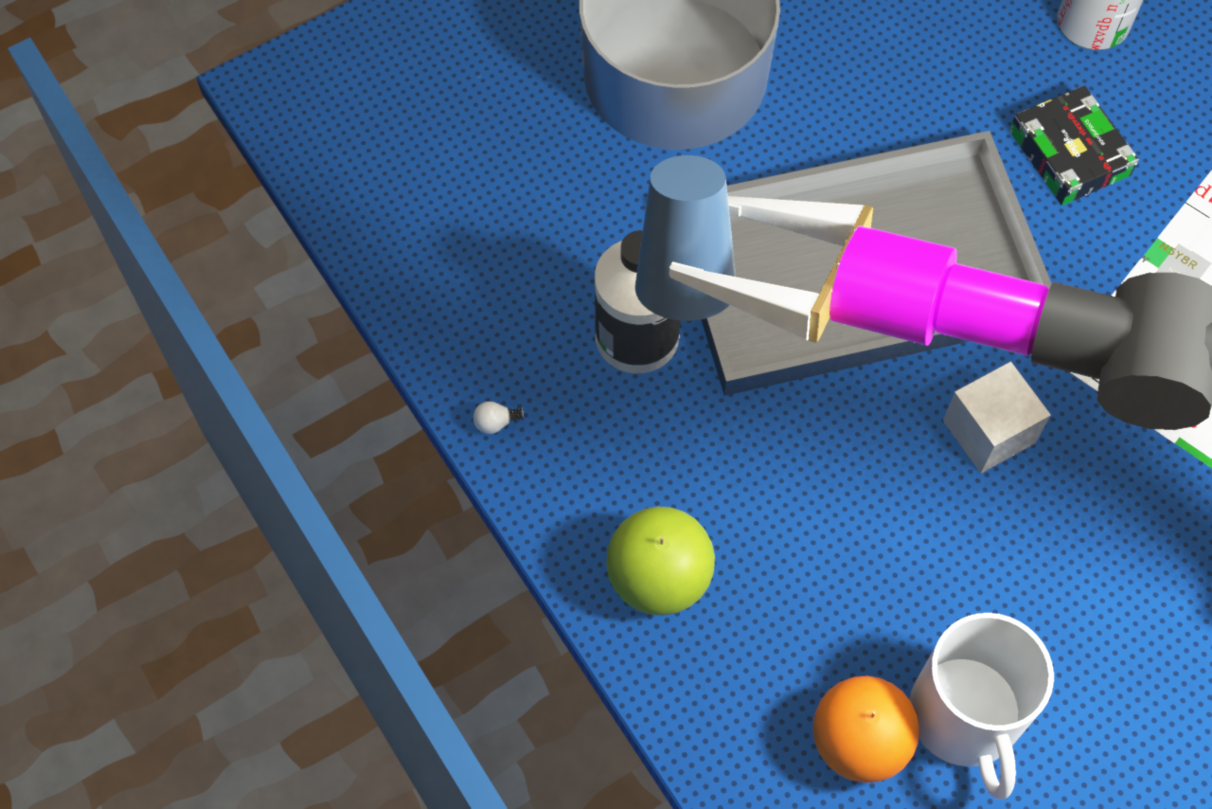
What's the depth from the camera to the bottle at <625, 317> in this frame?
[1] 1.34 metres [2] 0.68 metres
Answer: [1]
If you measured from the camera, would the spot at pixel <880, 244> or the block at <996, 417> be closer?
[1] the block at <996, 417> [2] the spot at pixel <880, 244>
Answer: [2]
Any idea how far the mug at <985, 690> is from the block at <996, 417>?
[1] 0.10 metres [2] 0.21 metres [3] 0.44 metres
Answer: [2]
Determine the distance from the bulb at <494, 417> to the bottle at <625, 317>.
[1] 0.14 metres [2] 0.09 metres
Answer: [1]
